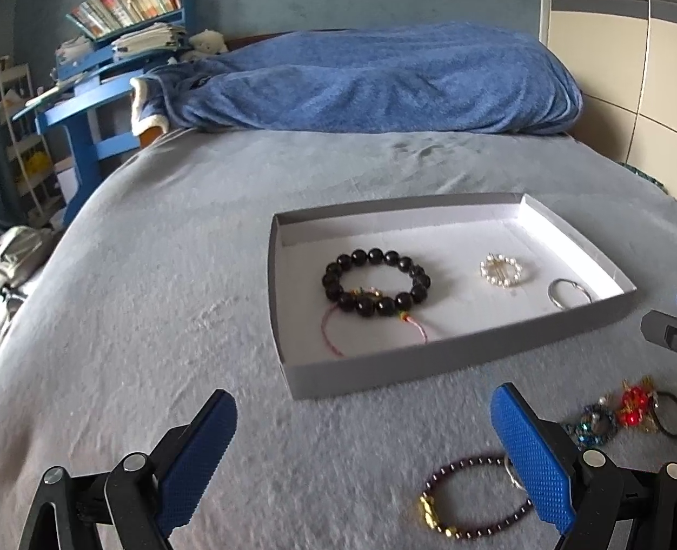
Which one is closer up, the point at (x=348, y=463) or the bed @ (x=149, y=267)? point at (x=348, y=463)
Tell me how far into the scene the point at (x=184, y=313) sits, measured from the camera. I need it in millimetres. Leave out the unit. 259
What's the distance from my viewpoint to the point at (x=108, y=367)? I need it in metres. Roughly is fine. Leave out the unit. 0.21
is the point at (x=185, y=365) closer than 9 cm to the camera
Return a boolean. False
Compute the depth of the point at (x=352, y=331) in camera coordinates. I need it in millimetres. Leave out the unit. 234
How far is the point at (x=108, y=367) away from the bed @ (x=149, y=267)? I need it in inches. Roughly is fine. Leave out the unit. 5
